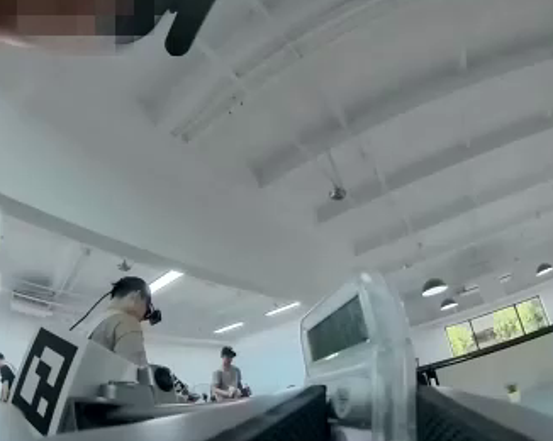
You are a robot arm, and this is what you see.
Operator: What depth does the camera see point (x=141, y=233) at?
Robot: 2.16 metres.
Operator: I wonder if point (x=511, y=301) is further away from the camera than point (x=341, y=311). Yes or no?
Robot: Yes.
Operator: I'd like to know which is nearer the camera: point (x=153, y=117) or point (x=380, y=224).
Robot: Point (x=153, y=117).
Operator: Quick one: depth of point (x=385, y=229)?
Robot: 4.60 metres.
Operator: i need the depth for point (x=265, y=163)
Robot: 3.26 metres.
